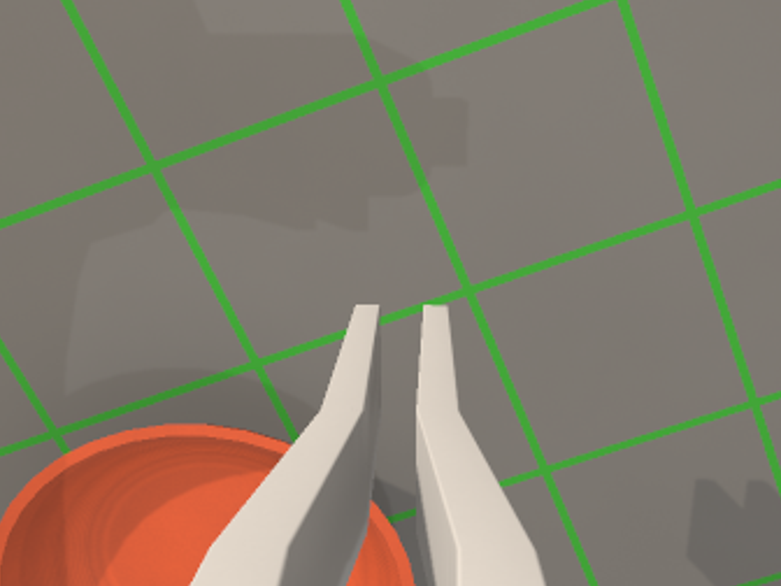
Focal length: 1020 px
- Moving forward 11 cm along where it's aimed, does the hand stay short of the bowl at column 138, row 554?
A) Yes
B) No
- B)
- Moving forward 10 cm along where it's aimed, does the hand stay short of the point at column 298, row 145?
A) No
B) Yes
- A)
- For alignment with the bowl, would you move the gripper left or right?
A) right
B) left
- B)
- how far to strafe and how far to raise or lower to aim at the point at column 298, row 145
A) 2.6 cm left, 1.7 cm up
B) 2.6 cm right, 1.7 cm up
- A)
